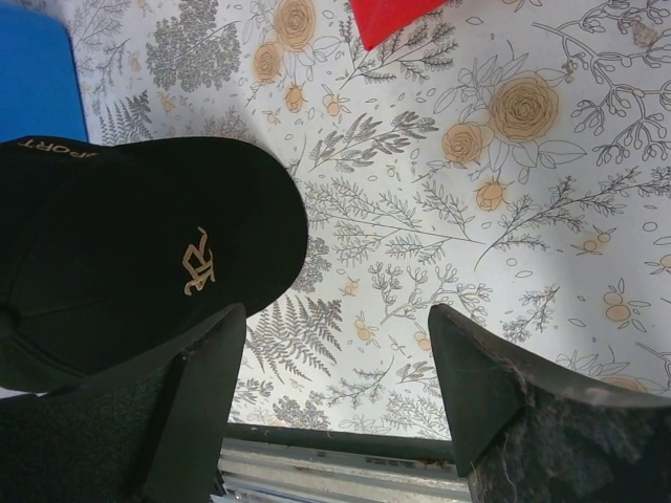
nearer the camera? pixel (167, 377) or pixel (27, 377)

pixel (167, 377)

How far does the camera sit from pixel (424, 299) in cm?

32.7

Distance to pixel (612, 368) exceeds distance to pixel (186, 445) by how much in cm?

17.4

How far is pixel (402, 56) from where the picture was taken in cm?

27.8

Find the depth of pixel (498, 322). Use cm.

30.0

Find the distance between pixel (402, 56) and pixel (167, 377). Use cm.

26.3

